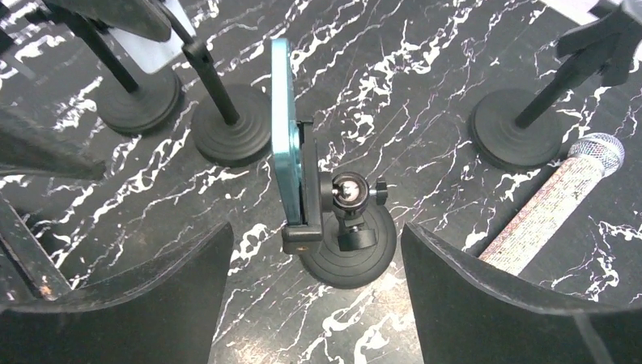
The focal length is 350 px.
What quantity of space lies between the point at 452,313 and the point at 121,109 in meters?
0.48

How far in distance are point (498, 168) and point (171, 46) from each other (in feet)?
1.29

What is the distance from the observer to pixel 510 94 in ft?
1.43

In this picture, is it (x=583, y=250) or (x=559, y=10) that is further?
(x=559, y=10)

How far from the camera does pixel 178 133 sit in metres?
0.45

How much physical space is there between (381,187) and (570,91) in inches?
14.67

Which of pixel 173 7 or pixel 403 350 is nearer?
pixel 173 7

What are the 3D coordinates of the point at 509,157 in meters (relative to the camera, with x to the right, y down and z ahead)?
(0.221, -0.028, 0.408)

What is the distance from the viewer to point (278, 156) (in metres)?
0.14

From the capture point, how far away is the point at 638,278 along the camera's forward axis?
37.4cm

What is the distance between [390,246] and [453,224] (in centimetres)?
7.8

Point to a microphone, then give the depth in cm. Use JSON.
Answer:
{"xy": [556, 201], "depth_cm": 36.2}

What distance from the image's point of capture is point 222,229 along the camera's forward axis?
0.430ft

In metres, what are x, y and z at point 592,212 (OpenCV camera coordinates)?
(0.313, 0.035, 0.399)

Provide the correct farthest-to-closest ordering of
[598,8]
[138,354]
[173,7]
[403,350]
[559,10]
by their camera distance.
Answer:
[559,10] > [403,350] > [173,7] > [598,8] > [138,354]

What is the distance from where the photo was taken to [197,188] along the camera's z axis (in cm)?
42.6

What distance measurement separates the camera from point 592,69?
246 millimetres

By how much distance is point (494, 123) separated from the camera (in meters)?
0.42
